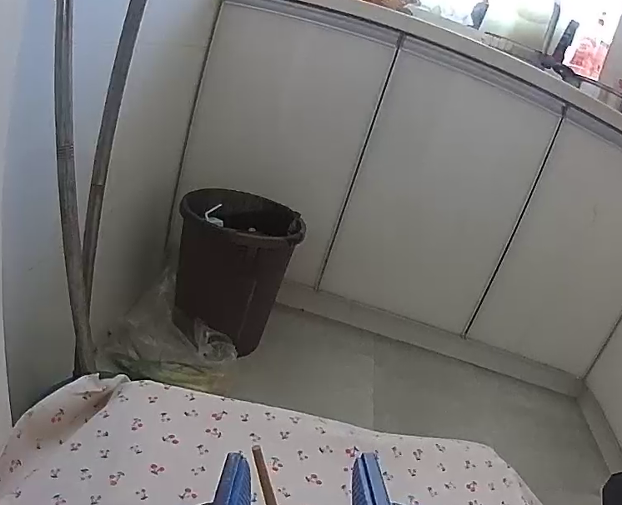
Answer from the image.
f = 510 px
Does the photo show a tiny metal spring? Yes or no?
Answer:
No
